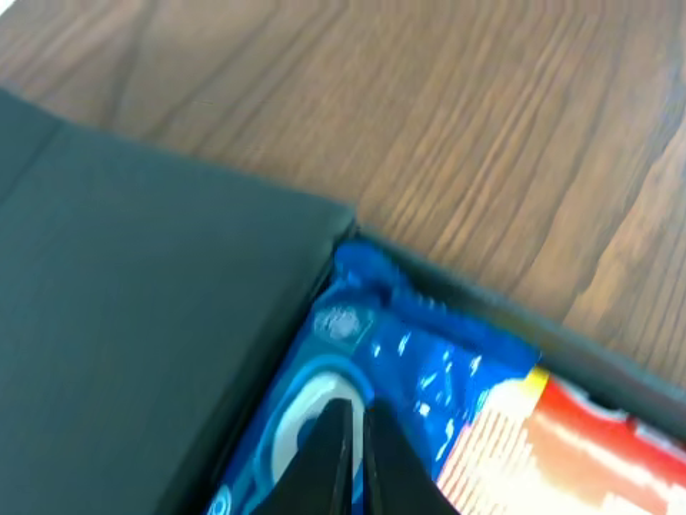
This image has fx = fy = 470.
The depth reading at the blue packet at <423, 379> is 10.6cm.
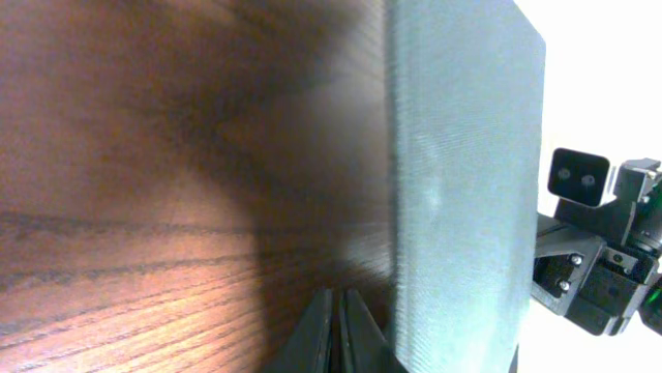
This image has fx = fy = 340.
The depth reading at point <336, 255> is 19.3cm.
